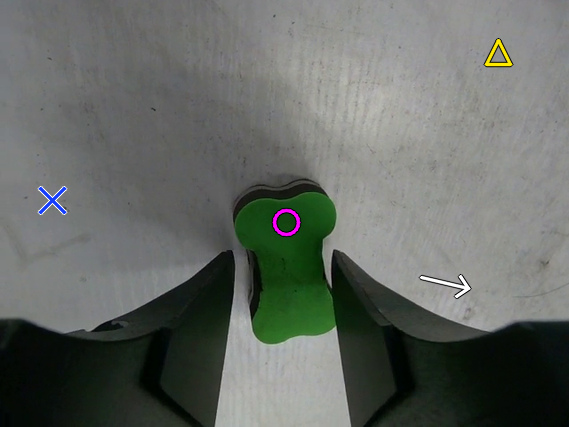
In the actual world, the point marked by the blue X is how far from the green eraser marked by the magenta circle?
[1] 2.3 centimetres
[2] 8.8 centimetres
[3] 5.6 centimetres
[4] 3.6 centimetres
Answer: [2]
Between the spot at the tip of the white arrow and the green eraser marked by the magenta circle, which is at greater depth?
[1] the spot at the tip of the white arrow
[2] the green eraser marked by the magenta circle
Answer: [1]
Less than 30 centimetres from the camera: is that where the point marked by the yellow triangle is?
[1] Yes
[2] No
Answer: [1]
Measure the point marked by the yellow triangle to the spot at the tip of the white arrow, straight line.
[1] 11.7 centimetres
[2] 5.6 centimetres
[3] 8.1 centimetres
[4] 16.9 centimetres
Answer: [1]
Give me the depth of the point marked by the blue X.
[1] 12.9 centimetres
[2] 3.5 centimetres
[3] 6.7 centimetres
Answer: [1]
